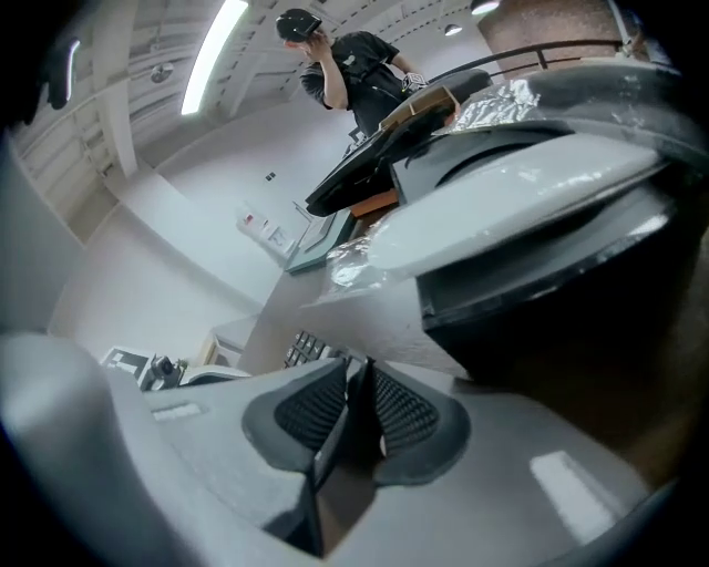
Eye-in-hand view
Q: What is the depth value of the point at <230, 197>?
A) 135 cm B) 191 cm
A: B
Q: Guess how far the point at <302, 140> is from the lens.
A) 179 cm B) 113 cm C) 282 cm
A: C
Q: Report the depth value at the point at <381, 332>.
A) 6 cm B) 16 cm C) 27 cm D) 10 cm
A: B
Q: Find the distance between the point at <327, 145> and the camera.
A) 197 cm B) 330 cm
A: B
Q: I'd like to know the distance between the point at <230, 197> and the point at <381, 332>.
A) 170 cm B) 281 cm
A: B
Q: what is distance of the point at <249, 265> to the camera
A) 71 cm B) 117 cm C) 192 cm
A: C
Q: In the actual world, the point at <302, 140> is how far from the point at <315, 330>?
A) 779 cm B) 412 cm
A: B
